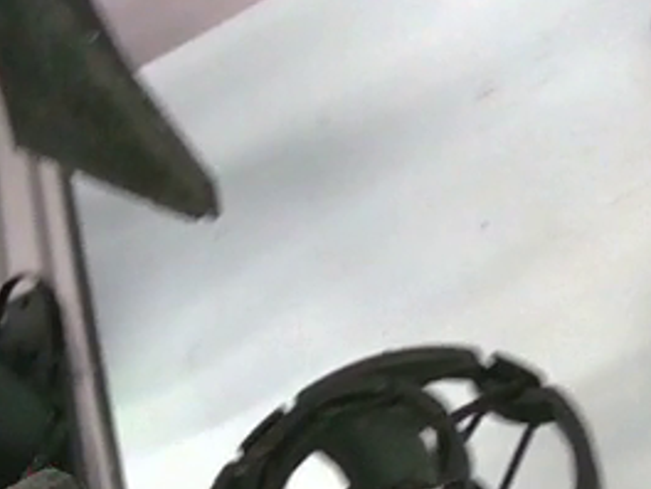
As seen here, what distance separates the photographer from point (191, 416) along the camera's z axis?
0.511 metres

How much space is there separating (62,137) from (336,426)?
110 millimetres

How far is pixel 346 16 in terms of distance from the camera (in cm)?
64.8

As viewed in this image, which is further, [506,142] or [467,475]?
[506,142]

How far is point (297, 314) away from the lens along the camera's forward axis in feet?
1.709

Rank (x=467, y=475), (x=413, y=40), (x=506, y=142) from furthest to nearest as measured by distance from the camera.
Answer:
(x=413, y=40), (x=506, y=142), (x=467, y=475)

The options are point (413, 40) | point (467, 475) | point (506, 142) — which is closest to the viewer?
point (467, 475)

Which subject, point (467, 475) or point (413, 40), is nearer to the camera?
point (467, 475)

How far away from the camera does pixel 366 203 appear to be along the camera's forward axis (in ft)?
1.800

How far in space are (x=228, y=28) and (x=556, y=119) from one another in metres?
0.248

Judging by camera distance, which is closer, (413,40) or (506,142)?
(506,142)

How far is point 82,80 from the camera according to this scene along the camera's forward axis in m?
0.280

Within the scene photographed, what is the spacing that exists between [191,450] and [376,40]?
0.864 ft

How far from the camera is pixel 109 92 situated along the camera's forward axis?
0.277 m

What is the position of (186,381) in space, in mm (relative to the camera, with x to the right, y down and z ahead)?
(-68, 68, 525)

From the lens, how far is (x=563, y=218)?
1.608ft

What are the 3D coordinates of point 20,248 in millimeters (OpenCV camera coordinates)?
(-177, 4, 634)

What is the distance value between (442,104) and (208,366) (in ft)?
0.605

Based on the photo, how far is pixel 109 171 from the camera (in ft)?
0.959

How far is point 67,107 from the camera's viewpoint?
0.947ft

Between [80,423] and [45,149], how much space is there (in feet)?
0.856

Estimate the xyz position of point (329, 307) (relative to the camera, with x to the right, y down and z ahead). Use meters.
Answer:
(0.002, 0.031, 0.516)

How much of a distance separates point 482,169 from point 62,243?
24.7cm
